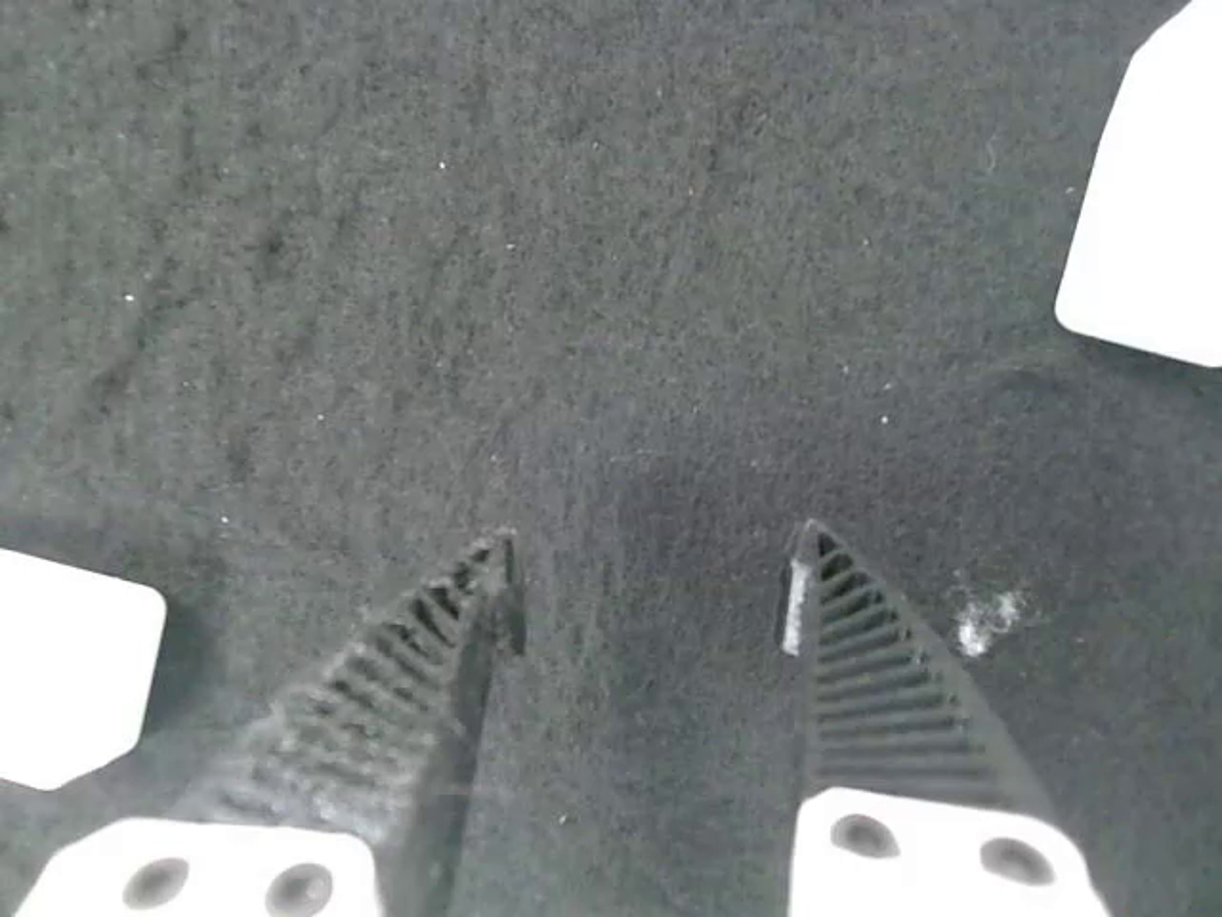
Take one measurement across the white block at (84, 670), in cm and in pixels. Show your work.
True size ~ 3.5 cm
Edges: (84, 570), (84, 774)
Apparent size = 774 - 570 = 204 px
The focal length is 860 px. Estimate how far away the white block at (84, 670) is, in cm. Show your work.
Distance = focal length * true size / apparent size = 860 * 3.5 / 204 = 14.8 cm
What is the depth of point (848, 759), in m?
0.088
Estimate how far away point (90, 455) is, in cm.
15.4
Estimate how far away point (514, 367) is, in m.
0.148
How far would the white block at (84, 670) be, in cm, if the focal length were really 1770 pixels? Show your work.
Distance = focal length * true size / apparent size = 1770 * 3.5 / 204 = 30.4 cm
